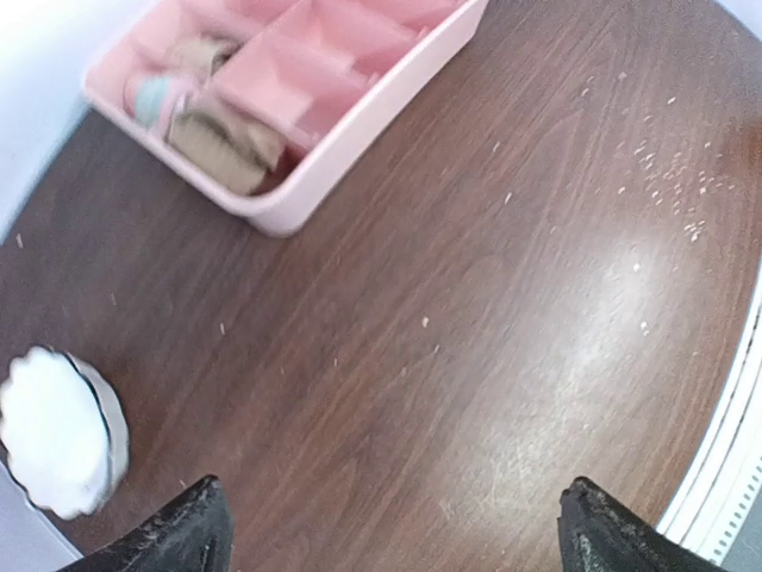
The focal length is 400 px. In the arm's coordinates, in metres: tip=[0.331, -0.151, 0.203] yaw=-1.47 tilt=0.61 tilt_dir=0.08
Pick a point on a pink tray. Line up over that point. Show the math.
Pink tray: at (324, 70)
Going straight down, the gripper lands at: (390, 421)
Error right in the picture ~ -0.052 m
Error up in the picture ~ 0.257 m
Picture right, in the arm's axes = (cos(yaw), sin(yaw)) = (cos(-1.47), sin(-1.47)) = (0.101, -0.995)
Picture up, in the arm's axes = (-sin(yaw), cos(yaw)) = (0.995, 0.101)
Move = error right * picture right + error up * picture up = -0.052 * (0.101, -0.995) + 0.257 * (0.995, 0.101) = (0.250, 0.078) m
Goal = tip + move = (0.331, -0.151) + (0.250, 0.078) = (0.581, -0.073) m
Distance to move = sqrt(0.250**2 + 0.078**2) = 0.262 m
Lined up before moving (within 0.02 m)? 0.262 >= 0.02, so no
